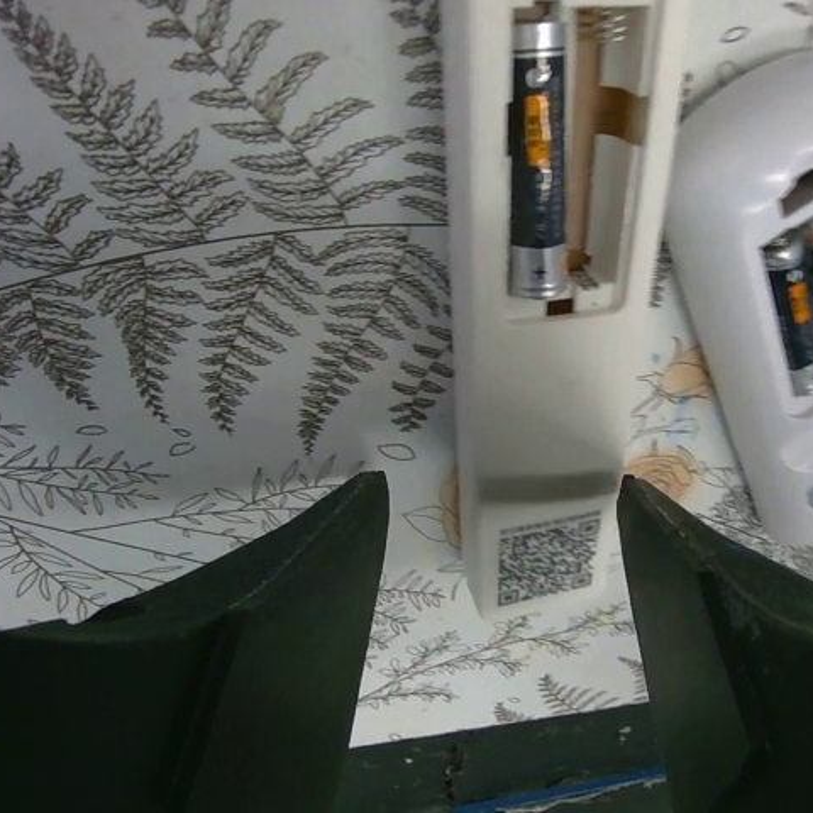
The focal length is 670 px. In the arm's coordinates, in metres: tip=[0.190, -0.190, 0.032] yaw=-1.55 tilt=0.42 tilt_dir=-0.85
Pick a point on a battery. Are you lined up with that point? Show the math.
Battery: at (539, 105)
Where the gripper would land: (502, 492)
Error right in the image ≈ 0.005 m
Error up in the image ≈ 0.081 m
Image right, in the arm's axes = (cos(yaw), sin(yaw)) = (cos(-1.55), sin(-1.55)) = (0.021, -1.000)
Image up, in the arm's axes = (-sin(yaw), cos(yaw)) = (1.000, 0.021)
Move = error right · image right + error up · image up = 0.005 · (0.021, -1.000) + 0.081 · (1.000, 0.021) = (0.081, -0.003) m
New position = tip + move = (0.190, -0.190) + (0.081, -0.003) = (0.271, -0.193) m
Distance to move = √(0.081² + (-0.003)²) = 0.081 m
Lined up (within 0.02 m)? 0.081 ≥ 0.02, so no
